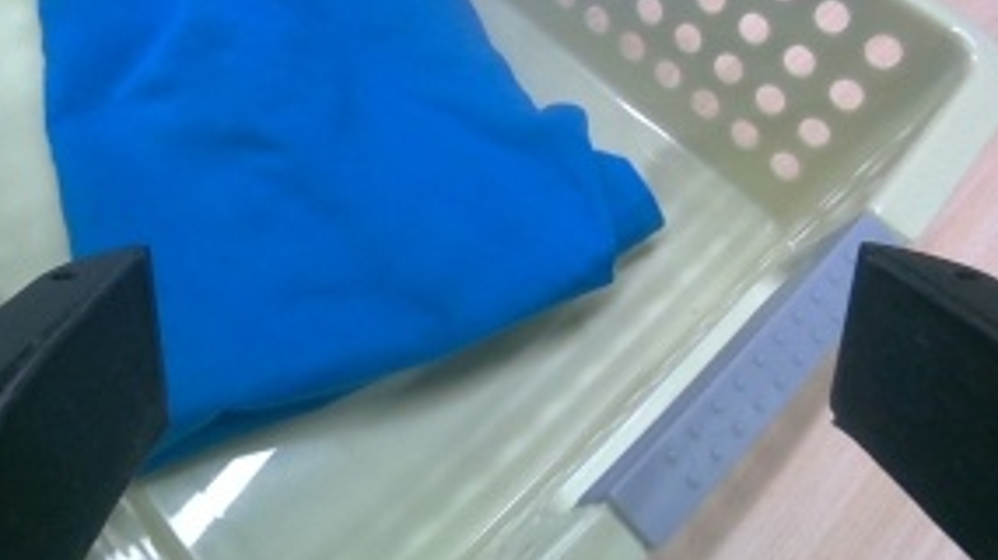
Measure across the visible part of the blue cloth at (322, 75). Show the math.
Actual size ≈ 14.0 cm
Edge pixels: (60, 177), (474, 16)
Apparent size = √((474 − 60)² + (177 − 16)²) = 444 px
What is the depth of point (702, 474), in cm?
11.5
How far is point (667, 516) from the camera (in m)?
0.112
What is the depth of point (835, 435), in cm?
20.6
